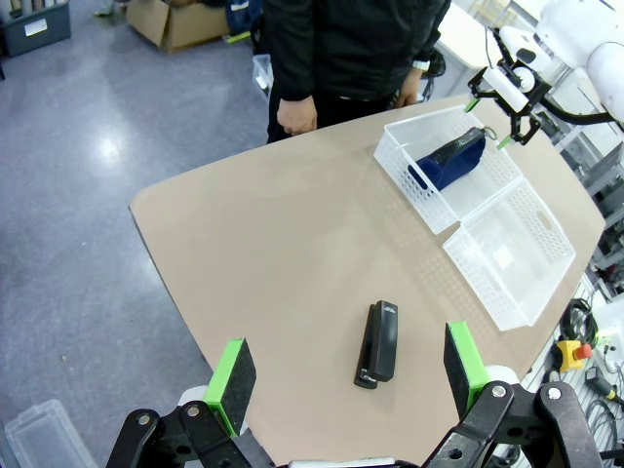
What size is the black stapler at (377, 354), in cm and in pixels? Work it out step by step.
Actual size ~ 12.1 cm
Opposite edges: (371, 388), (389, 302)
Apparent size = sqrt((389 - 371)**2 + (388 - 302)**2) = 88 px
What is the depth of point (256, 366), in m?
0.42
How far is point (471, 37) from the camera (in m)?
1.21
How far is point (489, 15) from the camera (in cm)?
230.3
